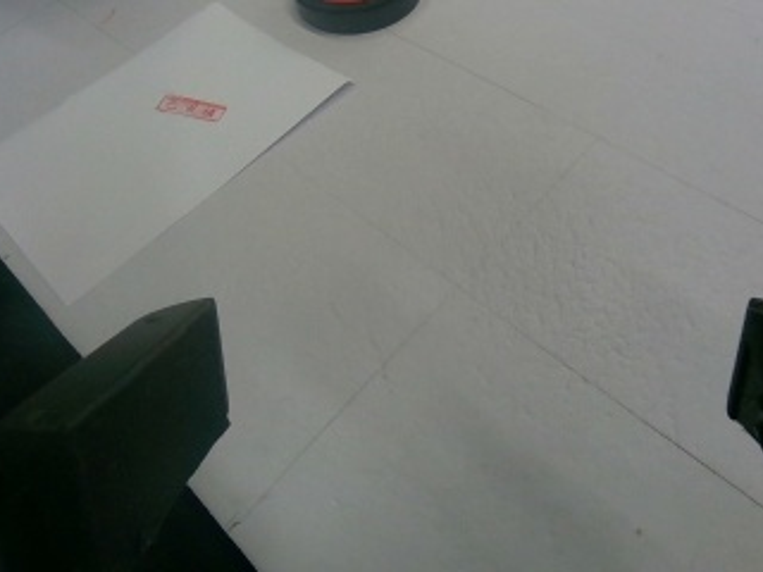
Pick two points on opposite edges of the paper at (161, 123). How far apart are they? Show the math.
Physical size ≈ 14.9 cm
Endpoints: (15, 238), (270, 38)
Size in the image = sqrt((270 - 15)^2 + (238 - 38)^2) = 324 px
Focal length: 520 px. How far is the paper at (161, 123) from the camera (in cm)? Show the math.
Distance from the camera = focal length * physical size / size in the image = 520 * 14.9 / 324 = 23.9 cm
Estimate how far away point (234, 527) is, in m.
0.155
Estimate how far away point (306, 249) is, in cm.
20.1
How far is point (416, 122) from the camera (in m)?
0.229
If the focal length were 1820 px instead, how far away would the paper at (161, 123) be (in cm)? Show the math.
Distance from the camera = focal length * physical size / size in the image = 1820 * 14.9 / 324 = 83.7 cm
